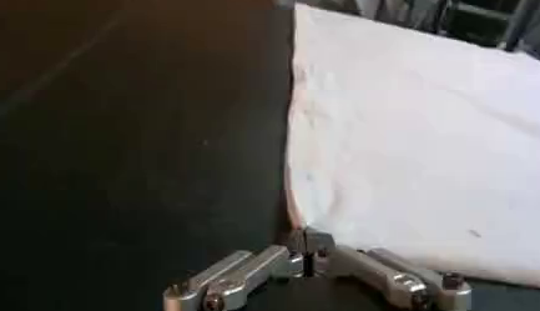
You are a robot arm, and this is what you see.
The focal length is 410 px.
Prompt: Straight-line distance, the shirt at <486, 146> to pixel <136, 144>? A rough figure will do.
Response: 29 centimeters

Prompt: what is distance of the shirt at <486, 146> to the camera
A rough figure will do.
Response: 35 centimeters

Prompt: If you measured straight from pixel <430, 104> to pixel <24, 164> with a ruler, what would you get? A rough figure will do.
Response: 35 centimeters

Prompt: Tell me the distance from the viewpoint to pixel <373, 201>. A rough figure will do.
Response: 27 centimeters

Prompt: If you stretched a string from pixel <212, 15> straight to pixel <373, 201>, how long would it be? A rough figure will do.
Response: 33 centimeters

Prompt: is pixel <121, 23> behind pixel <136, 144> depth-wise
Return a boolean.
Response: true

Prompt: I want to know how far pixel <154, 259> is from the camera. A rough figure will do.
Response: 21 centimeters

